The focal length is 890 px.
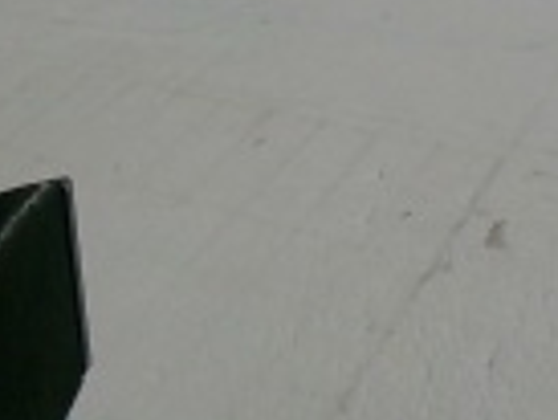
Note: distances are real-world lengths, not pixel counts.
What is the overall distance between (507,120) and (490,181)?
3.0cm

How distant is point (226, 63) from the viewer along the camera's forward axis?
32.0 centimetres

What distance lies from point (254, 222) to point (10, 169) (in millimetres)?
90

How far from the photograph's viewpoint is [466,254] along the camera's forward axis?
0.220 m

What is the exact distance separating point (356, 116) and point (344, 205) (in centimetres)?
4.6

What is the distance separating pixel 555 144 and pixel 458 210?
0.040m

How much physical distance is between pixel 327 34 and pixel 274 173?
0.086m

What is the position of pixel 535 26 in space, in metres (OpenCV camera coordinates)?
(0.090, -0.064, 0.305)

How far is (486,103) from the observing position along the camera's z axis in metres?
0.272

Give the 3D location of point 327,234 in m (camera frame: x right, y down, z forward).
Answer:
(0.013, 0.006, 0.235)

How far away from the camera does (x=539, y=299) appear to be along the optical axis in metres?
0.204

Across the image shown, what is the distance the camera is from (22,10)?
38.7cm

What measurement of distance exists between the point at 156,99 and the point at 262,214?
81mm

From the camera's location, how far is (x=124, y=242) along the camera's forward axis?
0.247 meters

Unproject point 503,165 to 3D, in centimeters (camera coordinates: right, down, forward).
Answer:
(6.3, -1.3, 24.7)

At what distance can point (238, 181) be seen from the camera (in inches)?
10.29

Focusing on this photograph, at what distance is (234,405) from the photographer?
195mm

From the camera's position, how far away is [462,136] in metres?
0.261
